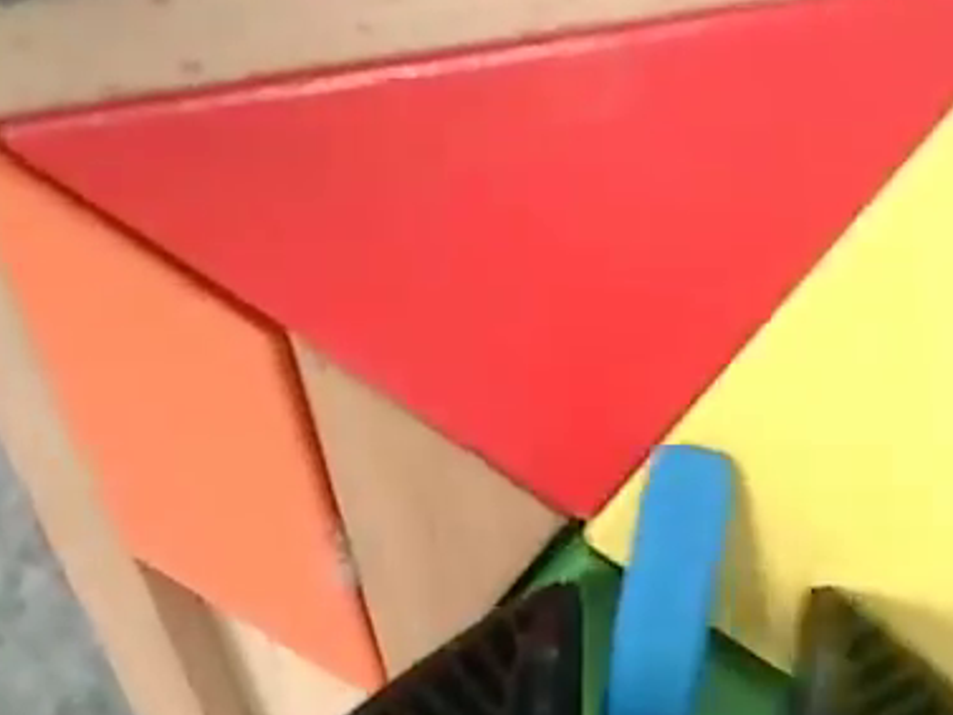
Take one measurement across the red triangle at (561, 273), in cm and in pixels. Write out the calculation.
Actual size ≈ 4.7 cm
Edges: (526, 44), (598, 508)
Size in pixels = sqrt((598 - 526)^2 + (508 - 44)^2) = 470 px
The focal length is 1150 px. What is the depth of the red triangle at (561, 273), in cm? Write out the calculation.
Depth = focal length * actual size / size in pixels = 1150 * 4.7 / 470 = 11.5 cm
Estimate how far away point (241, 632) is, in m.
0.145
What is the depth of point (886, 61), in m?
0.099
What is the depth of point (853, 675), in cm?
10.7
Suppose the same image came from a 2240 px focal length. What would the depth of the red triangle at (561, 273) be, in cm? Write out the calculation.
Depth = focal length * actual size / size in pixels = 2240 * 4.7 / 470 = 22.4 cm
